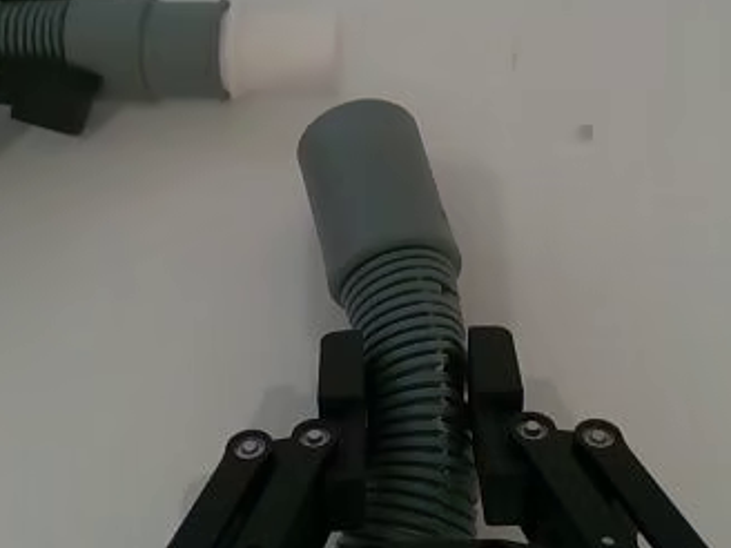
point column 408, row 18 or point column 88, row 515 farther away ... point column 408, row 18
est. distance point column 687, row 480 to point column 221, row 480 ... 8 cm
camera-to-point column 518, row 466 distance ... 15 cm
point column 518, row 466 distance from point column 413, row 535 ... 2 cm
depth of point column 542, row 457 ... 14 cm
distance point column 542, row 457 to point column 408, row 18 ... 11 cm
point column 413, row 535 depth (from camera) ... 15 cm
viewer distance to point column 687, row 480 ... 16 cm
